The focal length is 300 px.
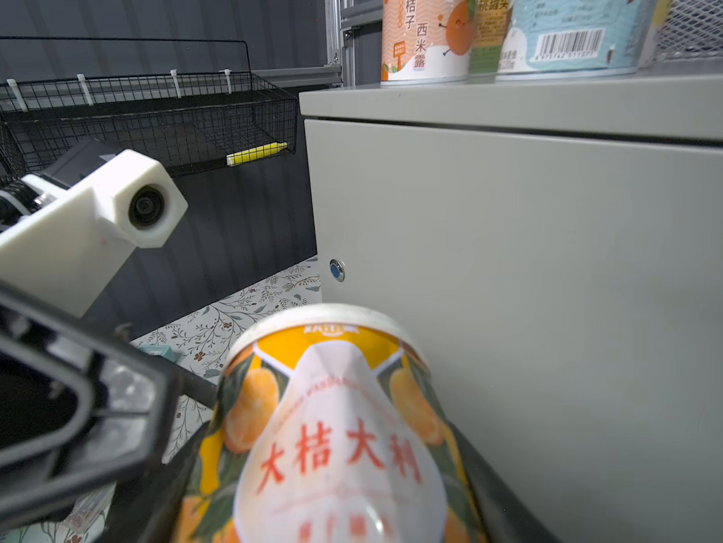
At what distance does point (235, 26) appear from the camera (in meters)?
0.509

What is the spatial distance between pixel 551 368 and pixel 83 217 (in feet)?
0.859

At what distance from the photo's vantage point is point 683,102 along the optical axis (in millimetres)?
128

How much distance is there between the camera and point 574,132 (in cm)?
15.9

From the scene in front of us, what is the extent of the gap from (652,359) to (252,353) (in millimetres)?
193

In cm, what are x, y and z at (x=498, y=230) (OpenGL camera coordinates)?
(8.4, 2.4, -20.1)

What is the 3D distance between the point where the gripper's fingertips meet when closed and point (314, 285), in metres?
0.560

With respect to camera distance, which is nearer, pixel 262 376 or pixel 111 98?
pixel 262 376

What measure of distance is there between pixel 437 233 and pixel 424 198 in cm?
2.7

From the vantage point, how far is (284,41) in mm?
580

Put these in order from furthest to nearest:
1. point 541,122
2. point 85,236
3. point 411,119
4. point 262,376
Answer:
1. point 411,119
2. point 541,122
3. point 85,236
4. point 262,376

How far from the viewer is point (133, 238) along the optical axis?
0.128m

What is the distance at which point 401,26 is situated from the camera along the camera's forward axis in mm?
232

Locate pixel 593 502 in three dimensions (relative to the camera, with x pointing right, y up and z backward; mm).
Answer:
(149, -140, -219)

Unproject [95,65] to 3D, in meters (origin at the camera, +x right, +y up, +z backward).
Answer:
(-0.383, 0.277, -0.392)

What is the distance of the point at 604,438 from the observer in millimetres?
199

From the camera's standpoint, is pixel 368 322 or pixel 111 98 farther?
pixel 111 98

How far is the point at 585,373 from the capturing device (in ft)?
0.633

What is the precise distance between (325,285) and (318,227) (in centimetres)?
7.6

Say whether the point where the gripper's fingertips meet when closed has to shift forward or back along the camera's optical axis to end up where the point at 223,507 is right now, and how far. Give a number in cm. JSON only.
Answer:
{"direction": "back", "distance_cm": 4.1}

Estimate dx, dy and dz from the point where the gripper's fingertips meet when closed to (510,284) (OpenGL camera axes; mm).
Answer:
(105, 41, -112)

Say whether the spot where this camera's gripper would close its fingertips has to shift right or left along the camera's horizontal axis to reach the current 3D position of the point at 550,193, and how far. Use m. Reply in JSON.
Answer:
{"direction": "right", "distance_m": 0.110}

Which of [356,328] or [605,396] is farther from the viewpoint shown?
[605,396]

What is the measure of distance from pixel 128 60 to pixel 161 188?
1.517 feet

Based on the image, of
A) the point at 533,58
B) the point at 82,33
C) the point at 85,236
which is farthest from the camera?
the point at 82,33

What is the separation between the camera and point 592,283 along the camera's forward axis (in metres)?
0.174

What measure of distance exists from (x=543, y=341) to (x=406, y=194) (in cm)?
13.2
